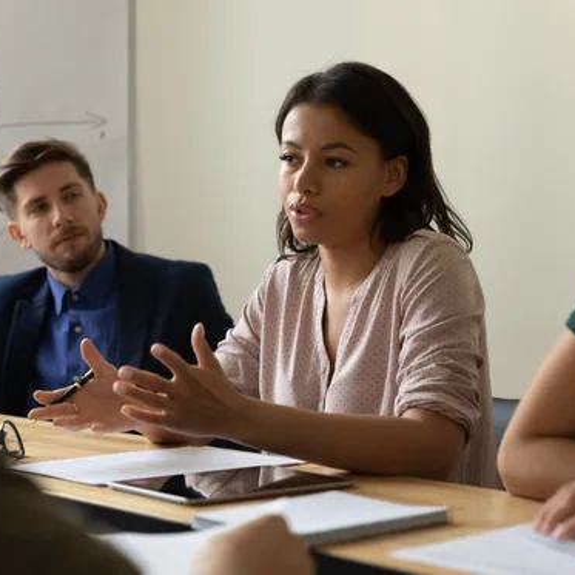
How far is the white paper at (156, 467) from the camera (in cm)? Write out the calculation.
Edge pixels: (14, 467), (300, 462)
True size ~ 31.1 cm
Size in the image = sqrt((300 - 14)**2 + (467 - 462)**2) = 286 px
Focal length ~ 2330 px
Depth = focal length * true size / size in the image = 2330 * 31.1 / 286 = 253.4 cm
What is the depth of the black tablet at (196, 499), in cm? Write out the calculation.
Edge pixels: (137, 494), (351, 481)
True size ~ 22.0 cm
Size in the image = sqrt((351 - 137)**2 + (494 - 481)**2) = 214 px
Depth = focal length * true size / size in the image = 2330 * 22.0 / 214 = 239.5 cm
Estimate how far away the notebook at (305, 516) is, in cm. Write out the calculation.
Edge pixels: (194, 525), (447, 509)
True size ~ 24.3 cm
Size in the image = sqrt((447 - 194)**2 + (525 - 509)**2) = 254 px
Depth = focal length * true size / size in the image = 2330 * 24.3 / 254 = 222.9 cm
